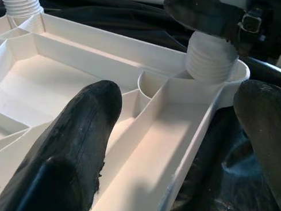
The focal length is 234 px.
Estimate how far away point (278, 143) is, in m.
0.072
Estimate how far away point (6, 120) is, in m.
0.208
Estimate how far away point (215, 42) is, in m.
0.190
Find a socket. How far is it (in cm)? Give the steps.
Position in the image: (217, 72)
Edges: (187, 53), (232, 66)
Size in the image = √((232 − 187)² + (66 − 53)²) = 47 px
Actual size ≈ 4.2 cm
Distance = focal length × actual size / size in the image = 234 × 4.2 / 47 = 20.9 cm
